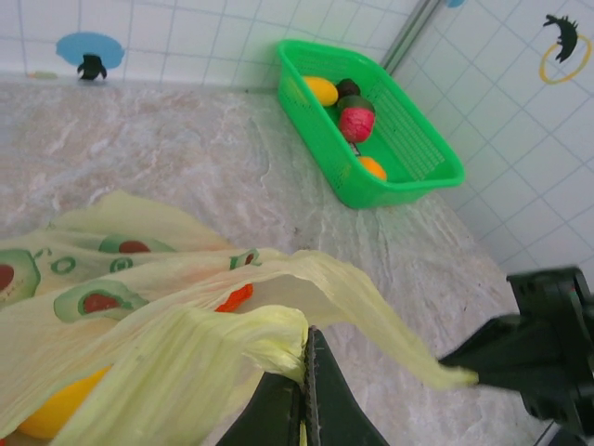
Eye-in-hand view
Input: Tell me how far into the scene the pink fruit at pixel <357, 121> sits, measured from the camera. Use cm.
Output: 67.3
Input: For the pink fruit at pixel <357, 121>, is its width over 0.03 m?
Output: Yes.
